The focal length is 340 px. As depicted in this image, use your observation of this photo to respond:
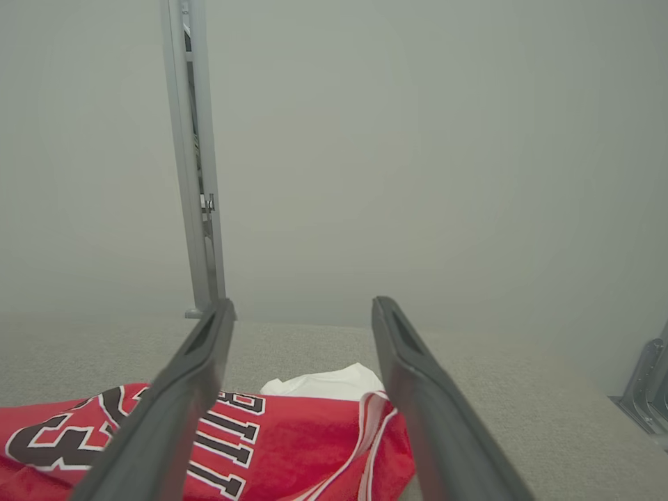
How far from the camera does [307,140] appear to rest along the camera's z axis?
0.658 meters

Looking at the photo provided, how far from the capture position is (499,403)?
0.343 meters

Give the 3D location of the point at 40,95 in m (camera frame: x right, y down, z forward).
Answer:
(-0.563, -0.300, 0.615)

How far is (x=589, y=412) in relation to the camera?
1.153 feet

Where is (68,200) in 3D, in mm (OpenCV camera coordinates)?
(-560, -109, 676)

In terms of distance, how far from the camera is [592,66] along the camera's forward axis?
2.039ft

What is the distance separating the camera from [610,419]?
34.6cm

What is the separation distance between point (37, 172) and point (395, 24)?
745 millimetres

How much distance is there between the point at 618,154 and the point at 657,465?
55.7 centimetres

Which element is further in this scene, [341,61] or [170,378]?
[341,61]

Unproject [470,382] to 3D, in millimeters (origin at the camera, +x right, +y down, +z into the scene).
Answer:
(144, 141, 372)

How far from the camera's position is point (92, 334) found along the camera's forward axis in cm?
40.0

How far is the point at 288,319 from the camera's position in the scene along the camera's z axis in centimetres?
77.2

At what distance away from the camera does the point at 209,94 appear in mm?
634

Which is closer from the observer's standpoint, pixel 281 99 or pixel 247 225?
pixel 281 99

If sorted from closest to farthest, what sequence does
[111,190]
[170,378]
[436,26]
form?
[170,378] → [436,26] → [111,190]

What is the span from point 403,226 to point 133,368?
53.6 cm

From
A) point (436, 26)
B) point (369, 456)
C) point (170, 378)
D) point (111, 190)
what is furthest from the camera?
point (111, 190)

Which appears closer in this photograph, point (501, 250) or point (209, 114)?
point (209, 114)

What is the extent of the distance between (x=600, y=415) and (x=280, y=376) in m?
0.322

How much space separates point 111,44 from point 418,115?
56.1cm

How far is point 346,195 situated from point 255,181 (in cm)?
18.1

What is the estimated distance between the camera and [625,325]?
76.2 cm
